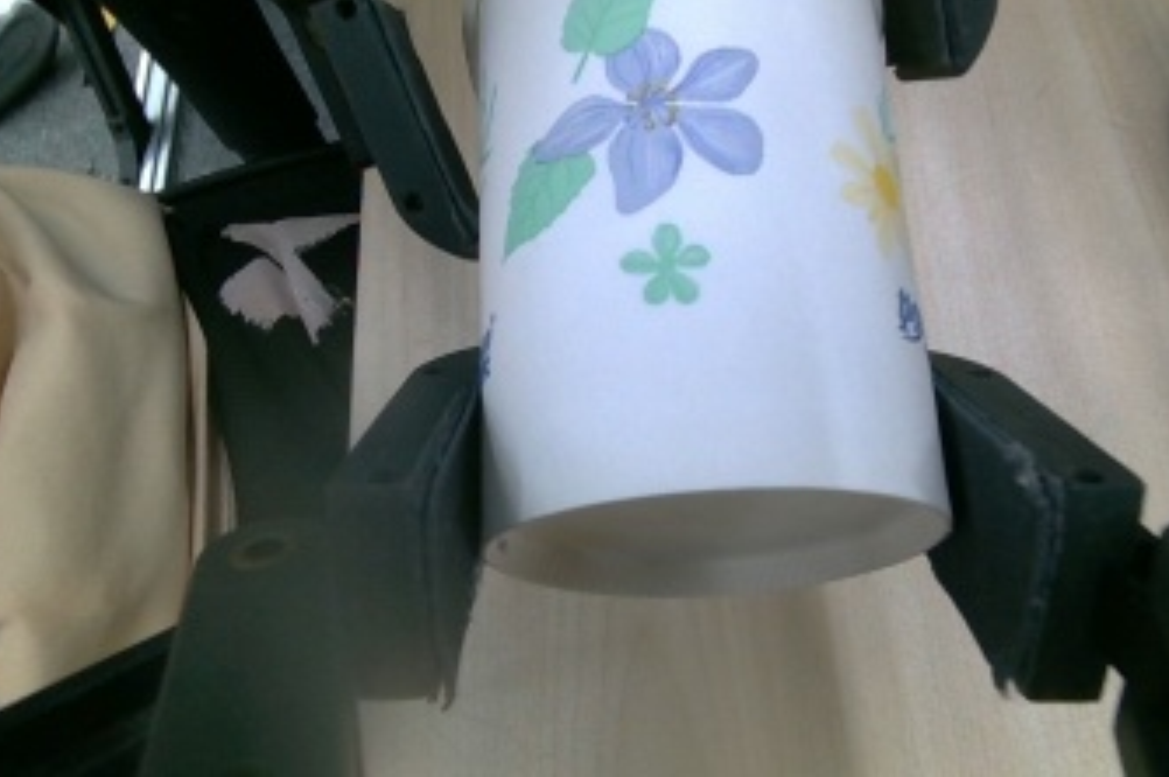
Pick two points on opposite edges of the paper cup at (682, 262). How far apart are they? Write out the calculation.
Real size ≈ 4.5 cm
Edge pixels: (483, 270), (907, 254)
Size in pixels = √((907 − 483)² + (270 − 254)²) = 424 px
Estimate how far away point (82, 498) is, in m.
0.215
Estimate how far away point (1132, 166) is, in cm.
16.9
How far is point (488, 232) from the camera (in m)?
0.086
